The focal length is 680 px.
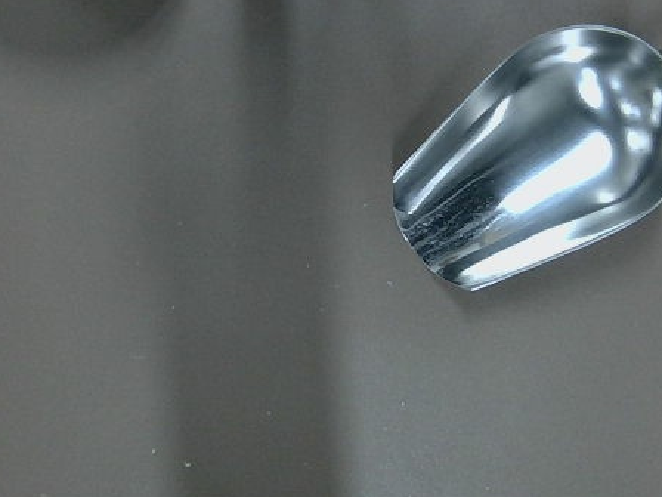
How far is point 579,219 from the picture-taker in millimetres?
312

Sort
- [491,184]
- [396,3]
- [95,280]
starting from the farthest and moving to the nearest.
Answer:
[95,280], [396,3], [491,184]

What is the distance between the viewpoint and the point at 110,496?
376 millimetres

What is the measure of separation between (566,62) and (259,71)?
0.155 m

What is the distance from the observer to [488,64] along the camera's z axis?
1.118ft

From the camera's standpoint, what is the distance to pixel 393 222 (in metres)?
0.350

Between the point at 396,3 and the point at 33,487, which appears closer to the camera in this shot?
the point at 396,3

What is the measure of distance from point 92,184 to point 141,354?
93 mm

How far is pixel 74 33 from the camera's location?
0.367 m

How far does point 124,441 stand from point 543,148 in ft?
0.855

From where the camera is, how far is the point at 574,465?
0.344m

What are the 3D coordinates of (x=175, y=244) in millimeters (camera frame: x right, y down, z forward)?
(-81, -2, 365)

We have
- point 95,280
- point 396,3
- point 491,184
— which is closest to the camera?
point 491,184

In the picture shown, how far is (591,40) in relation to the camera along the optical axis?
302mm

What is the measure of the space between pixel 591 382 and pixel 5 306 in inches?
12.10

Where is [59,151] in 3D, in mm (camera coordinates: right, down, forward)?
(-142, -51, 371)

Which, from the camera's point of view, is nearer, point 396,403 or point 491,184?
point 491,184

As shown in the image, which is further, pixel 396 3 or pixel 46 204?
pixel 46 204

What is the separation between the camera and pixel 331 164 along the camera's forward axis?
353 millimetres

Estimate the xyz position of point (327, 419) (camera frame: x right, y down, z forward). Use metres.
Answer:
(-0.002, 0.088, 0.360)

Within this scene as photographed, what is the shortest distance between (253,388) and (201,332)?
0.130 ft

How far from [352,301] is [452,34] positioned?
0.481 ft

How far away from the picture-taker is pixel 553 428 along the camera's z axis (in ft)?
1.131
